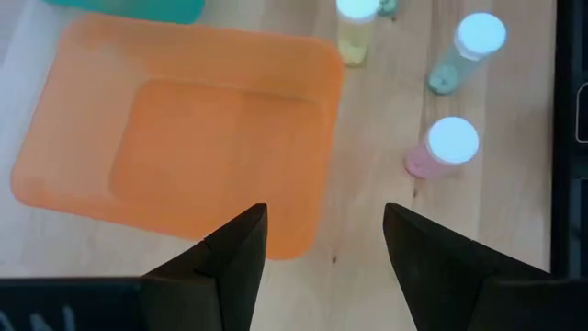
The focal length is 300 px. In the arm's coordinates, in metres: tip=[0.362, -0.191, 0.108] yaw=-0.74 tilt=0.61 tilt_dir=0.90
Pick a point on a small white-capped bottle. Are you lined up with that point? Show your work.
Small white-capped bottle: at (480, 31)
Going straight down, the gripper lands at: (318, 234)
Error right in the image ≈ 0.096 m
Error up in the image ≈ 0.112 m
Image right, in the arm's axes = (cos(yaw), sin(yaw)) = (cos(-0.74), sin(-0.74)) = (0.738, -0.674)
Image up, in the arm's axes = (-sin(yaw), cos(yaw)) = (0.674, 0.738)
Move = error right * image right + error up * image up = 0.096 * (0.738, -0.674) + 0.112 * (0.674, 0.738) = (0.146, 0.018) m
New position = tip + move = (0.362, -0.191) + (0.146, 0.018) = (0.508, -0.173) m
Length of the move = sqrt(0.146^2 + 0.018^2) = 0.147 m
Lined up (within 0.02 m)? 0.147 >= 0.02, so no
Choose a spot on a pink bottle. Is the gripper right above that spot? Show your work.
Pink bottle: at (447, 147)
Going straight down, the gripper lands at: (318, 234)
Error right in the image ≈ 0.071 m
Error up in the image ≈ 0.043 m
Image right, in the arm's axes = (cos(yaw), sin(yaw)) = (cos(-0.74), sin(-0.74)) = (0.738, -0.674)
Image up, in the arm's axes = (-sin(yaw), cos(yaw)) = (0.674, 0.738)
Move = error right * image right + error up * image up = 0.071 * (0.738, -0.674) + 0.043 * (0.674, 0.738) = (0.081, -0.016) m
New position = tip + move = (0.362, -0.191) + (0.081, -0.016) = (0.443, -0.207) m
Length of the move = sqrt(0.081^2 + (-0.016)^2) = 0.083 m
Lined up (within 0.02 m)? 0.083 >= 0.02, so no
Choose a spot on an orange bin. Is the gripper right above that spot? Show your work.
Orange bin: at (180, 134)
Going straight down, the gripper lands at: (318, 234)
Error right in the image ≈ -0.112 m
Error up in the image ≈ 0.081 m
Image right, in the arm's axes = (cos(yaw), sin(yaw)) = (cos(-0.74), sin(-0.74)) = (0.738, -0.674)
Image up, in the arm's axes = (-sin(yaw), cos(yaw)) = (0.674, 0.738)
Move = error right * image right + error up * image up = -0.112 * (0.738, -0.674) + 0.081 * (0.674, 0.738) = (-0.028, 0.135) m
New position = tip + move = (0.362, -0.191) + (-0.028, 0.135) = (0.334, -0.056) m
Length of the move = sqrt((-0.028)^2 + 0.135^2) = 0.138 m
Lined up (within 0.02 m)? 0.138 >= 0.02, so no
